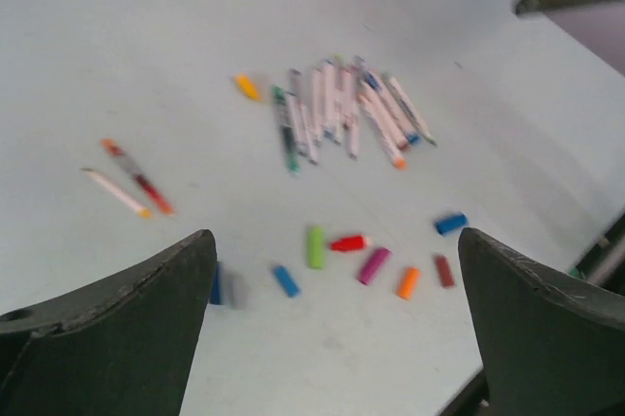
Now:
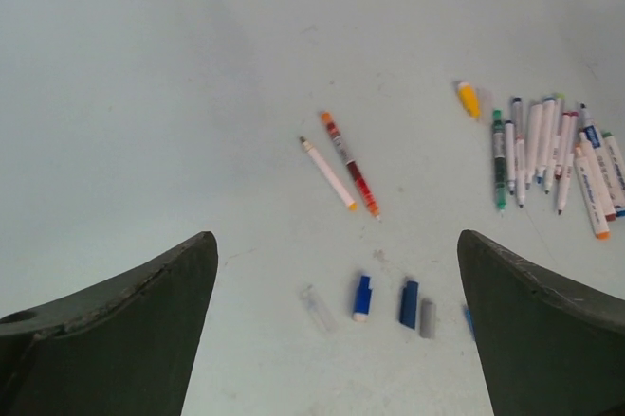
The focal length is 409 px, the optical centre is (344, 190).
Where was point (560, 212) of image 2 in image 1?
[354, 156]
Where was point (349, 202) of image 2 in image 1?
[140, 210]
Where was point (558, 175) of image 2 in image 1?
[346, 125]
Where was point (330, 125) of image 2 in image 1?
[113, 149]
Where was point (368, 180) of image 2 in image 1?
[158, 186]
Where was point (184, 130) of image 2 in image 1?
out of view
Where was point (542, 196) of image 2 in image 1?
[333, 148]
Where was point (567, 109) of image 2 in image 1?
[345, 65]
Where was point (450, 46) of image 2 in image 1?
[224, 47]
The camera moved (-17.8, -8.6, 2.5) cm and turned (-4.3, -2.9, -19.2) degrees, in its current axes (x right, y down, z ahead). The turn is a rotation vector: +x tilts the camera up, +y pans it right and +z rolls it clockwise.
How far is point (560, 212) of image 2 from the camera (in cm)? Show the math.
Match in image 1: (354, 156)
Lens distortion: small
With the camera's turn undone = (354, 156) rotated by (4.3, 2.9, 19.2) degrees = (390, 134)
Disparity in x = 390 - 560 = -170 px
Pixels from centre = 390 - 344 = 46 px
Depth = (focal length * move right - pixels from centre * move ahead) / disparity = (409 * (-17.8) - 46 * 2.5) / (-170) = (-7280.2 - 115) / (-170) = -7395.2 / (-170) = 43.5 cm
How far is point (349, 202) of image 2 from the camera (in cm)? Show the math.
Match in image 1: (140, 210)
Lens distortion: small
With the camera's turn undone = (140, 210) rotated by (4.3, 2.9, 19.2) degrees = (174, 116)
Disparity in x = 174 - 349 = -175 px
Pixels from centre = 174 - 344 = -170 px
Depth = (focal length * move right - pixels from centre * move ahead) / disparity = (409 * (-17.8) - (-170) * 2.5) / (-175) = (-7280.2 - (-425)) / (-175) = -6855.2 / (-175) = 39.2 cm
